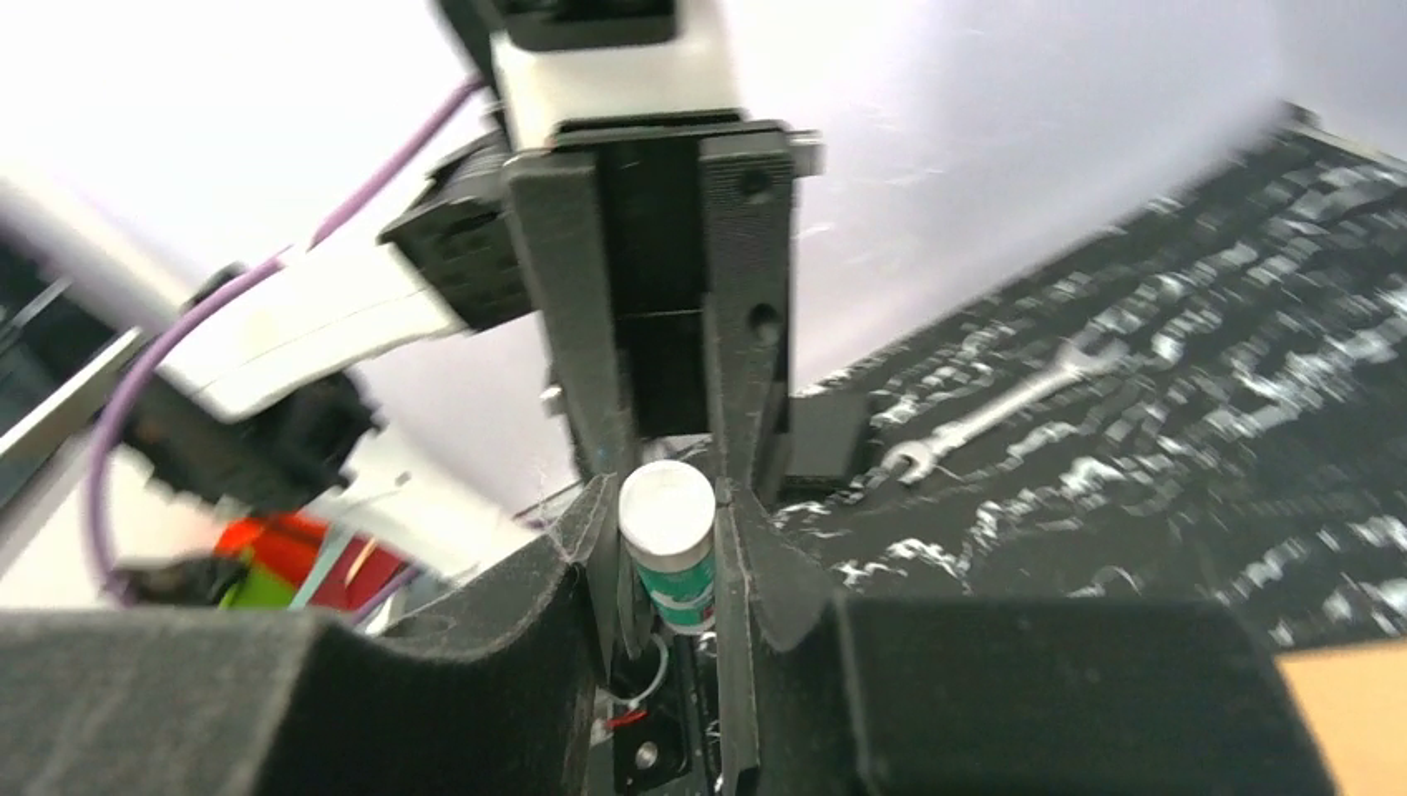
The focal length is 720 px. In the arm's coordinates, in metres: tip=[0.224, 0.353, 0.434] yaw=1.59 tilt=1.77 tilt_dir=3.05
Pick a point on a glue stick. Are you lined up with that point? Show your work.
Glue stick: at (666, 490)
Going straight down, the gripper lands at: (666, 490)
Offset right in the image ≈ 0.002 m
Offset up in the image ≈ -0.005 m
Image right, in the arm's axes = (cos(yaw), sin(yaw)) = (cos(1.59), sin(1.59)) = (-0.019, 1.000)
Image up, in the arm's axes = (-sin(yaw), cos(yaw)) = (-1.000, -0.019)
Move = offset right × image right + offset up × image up = 0.002 × (-0.019, 1.000) + (-0.005) × (-1.000, -0.019) = (0.005, 0.002) m
Target = tip + move = (0.224, 0.353) + (0.005, 0.002) = (0.229, 0.355) m
Distance to move = √(0.005² + 0.002²) = 0.005 m
Lined up (within 0.02 m)? 0.005 < 0.02, so yes
